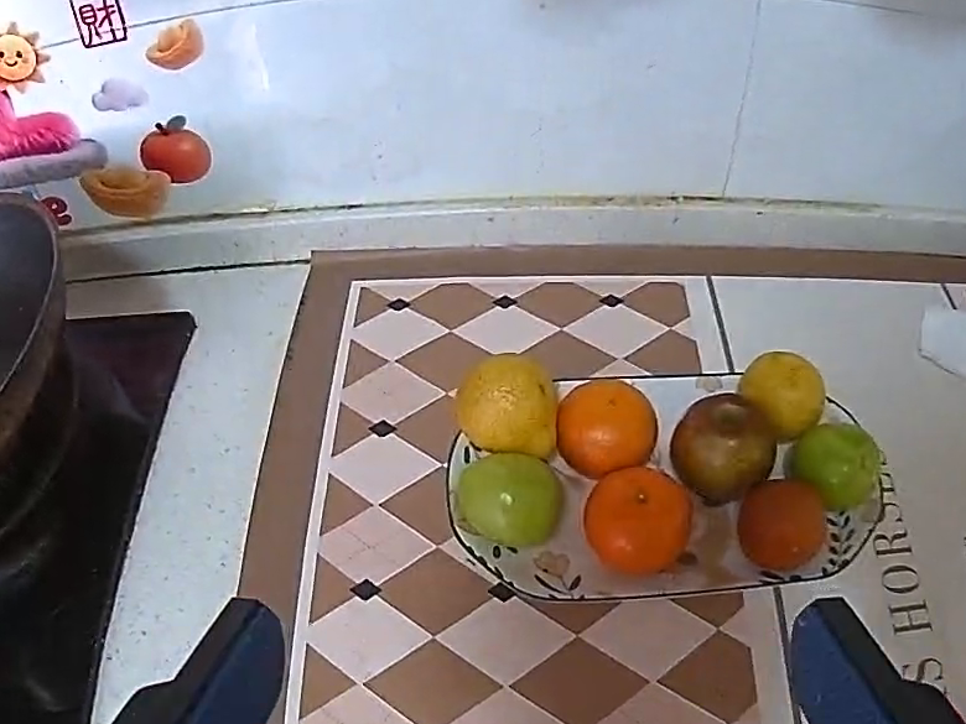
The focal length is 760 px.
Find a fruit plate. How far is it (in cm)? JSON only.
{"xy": [559, 571], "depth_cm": 44.3}
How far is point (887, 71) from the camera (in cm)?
50.3
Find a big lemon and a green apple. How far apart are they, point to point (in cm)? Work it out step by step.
Big lemon: at (503, 402), depth ≈ 43.9 cm
Green apple: at (510, 498), depth ≈ 42.5 cm
Offset in the image plane ≈ 5.4 cm
Depth offset = 43.9 − 42.5 = 1.4 cm
Total distance = √(offset in the image plane² + depth offset²) = √(5.4² + 1.4²) = 5.6 cm
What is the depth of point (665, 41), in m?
0.494
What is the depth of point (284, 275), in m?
0.616
